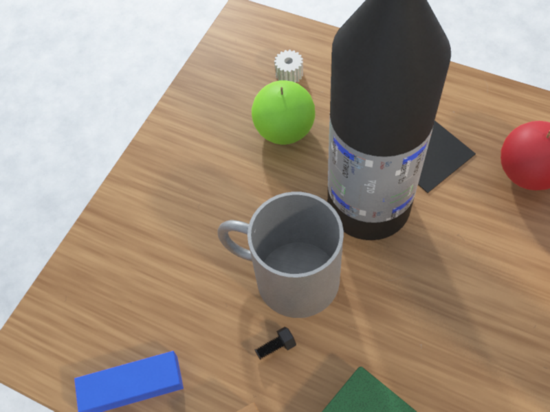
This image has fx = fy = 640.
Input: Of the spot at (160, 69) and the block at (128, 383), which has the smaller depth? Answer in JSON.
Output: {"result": "block at (128, 383)"}
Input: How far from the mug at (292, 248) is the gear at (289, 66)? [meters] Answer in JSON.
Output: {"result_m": 0.226}
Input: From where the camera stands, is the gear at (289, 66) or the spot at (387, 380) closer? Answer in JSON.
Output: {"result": "spot at (387, 380)"}
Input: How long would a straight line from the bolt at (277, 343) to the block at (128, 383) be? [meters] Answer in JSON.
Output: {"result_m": 0.139}
